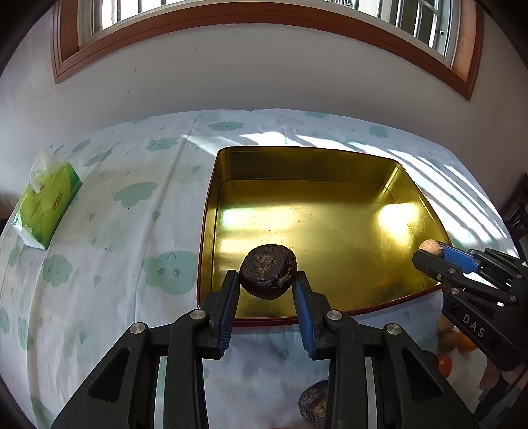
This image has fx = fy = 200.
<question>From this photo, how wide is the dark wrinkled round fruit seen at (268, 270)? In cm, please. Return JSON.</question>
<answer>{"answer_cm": 3.2}</answer>
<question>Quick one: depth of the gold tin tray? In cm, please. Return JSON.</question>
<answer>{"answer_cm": 22.2}</answer>
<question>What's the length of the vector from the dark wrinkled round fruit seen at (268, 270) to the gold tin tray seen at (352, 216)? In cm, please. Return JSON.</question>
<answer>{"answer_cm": 15.3}</answer>
